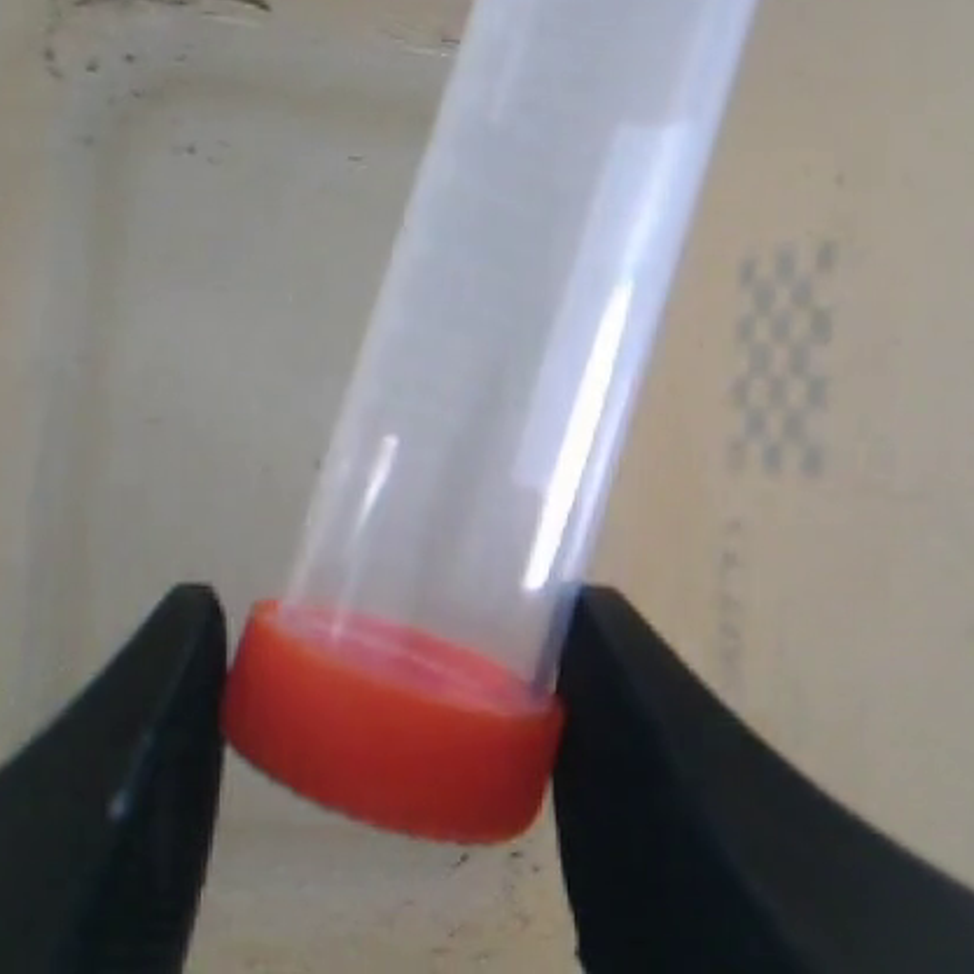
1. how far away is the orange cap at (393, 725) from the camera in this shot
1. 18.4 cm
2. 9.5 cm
2.
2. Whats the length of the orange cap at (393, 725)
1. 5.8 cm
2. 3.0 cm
2.
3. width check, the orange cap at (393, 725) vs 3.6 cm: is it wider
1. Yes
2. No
2.
